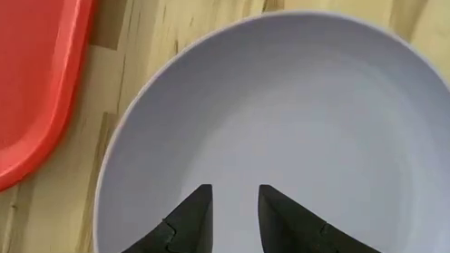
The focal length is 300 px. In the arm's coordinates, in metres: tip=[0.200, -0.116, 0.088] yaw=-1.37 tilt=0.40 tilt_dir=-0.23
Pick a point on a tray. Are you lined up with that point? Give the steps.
Tray: pixel (4, 32)
Going straight down, the gripper lands at: (202, 178)
Offset right in the picture ~ -0.125 m
Offset up in the picture ~ 0.093 m
Picture right, in the arm's axes = (cos(yaw), sin(yaw)) = (cos(-1.37), sin(-1.37)) = (0.199, -0.980)
Picture up, in the arm's axes = (-sin(yaw), cos(yaw)) = (0.980, 0.199)
Move = offset right * picture right + offset up * picture up = -0.125 * (0.199, -0.980) + 0.093 * (0.980, 0.199) = (0.066, 0.141) m
New position = tip + move = (0.200, -0.116) + (0.066, 0.141) = (0.266, 0.025) m
Distance to move = sqrt(0.066**2 + 0.141**2) = 0.156 m
Lined up (within 0.02 m)? 0.156 >= 0.02, so no
